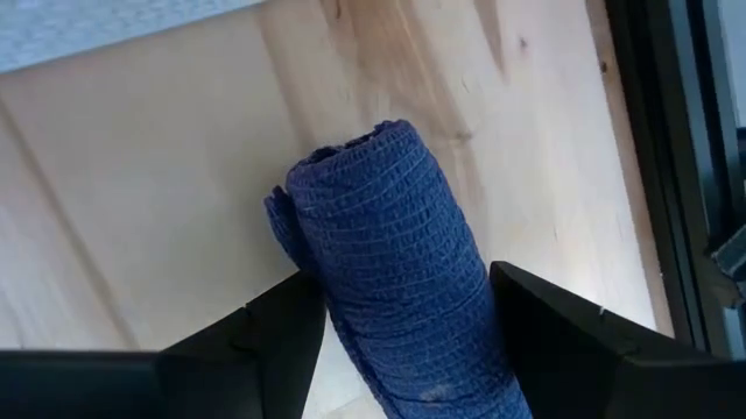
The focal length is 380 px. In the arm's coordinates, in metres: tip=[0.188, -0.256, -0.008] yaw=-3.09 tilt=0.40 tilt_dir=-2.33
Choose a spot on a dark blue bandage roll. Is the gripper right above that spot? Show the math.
Dark blue bandage roll: pixel (385, 256)
Going straight down, the gripper lands at: (410, 276)
Gap right in the picture ≈ -0.015 m
Gap up in the picture ≈ 0.011 m
Picture right, in the arm's axes = (cos(yaw), sin(yaw)) = (cos(-3.09), sin(-3.09)) = (-0.999, -0.052)
Picture up, in the arm's axes = (-sin(yaw), cos(yaw)) = (0.052, -0.999)
Move = gap right × picture right + gap up × picture up = -0.015 × (-0.999, -0.052) + 0.011 × (0.052, -0.999) = (0.016, -0.010) m
New position = tip + move = (0.188, -0.256) + (0.016, -0.010) = (0.204, -0.266) m
Length of the move = √(0.016² + (-0.010)²) = 0.019 m
Lined up (within 0.02 m)? 0.019 < 0.02, so yes
